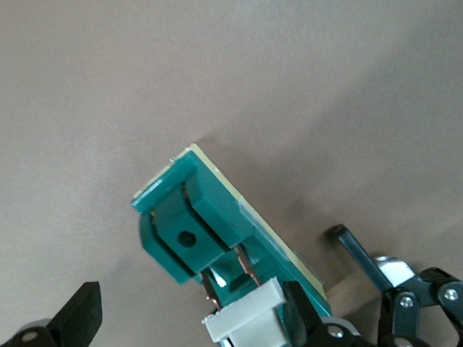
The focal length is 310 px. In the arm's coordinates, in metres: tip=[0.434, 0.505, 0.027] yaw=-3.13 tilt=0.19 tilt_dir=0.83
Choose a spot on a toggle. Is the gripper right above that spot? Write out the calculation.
Toggle: at (249, 324)
Where the gripper would land: (200, 256)
Offset right in the picture: about 0.031 m
Offset up in the picture: about -0.009 m
Picture right, in the arm's axes = (cos(yaw), sin(yaw)) = (cos(-3.13), sin(-3.13)) = (-1.000, -0.012)
Picture up, in the arm's axes = (-sin(yaw), cos(yaw)) = (0.012, -1.000)
Move = offset right * picture right + offset up * picture up = 0.031 * (-1.000, -0.012) + (-0.009) * (0.012, -1.000) = (-0.031, 0.009) m
New position = tip + move = (0.434, 0.505) + (-0.031, 0.009) = (0.403, 0.514) m
Distance to move = sqrt((-0.031)^2 + 0.009^2) = 0.032 m
Lined up (within 0.02 m)? 0.032 >= 0.02, so no
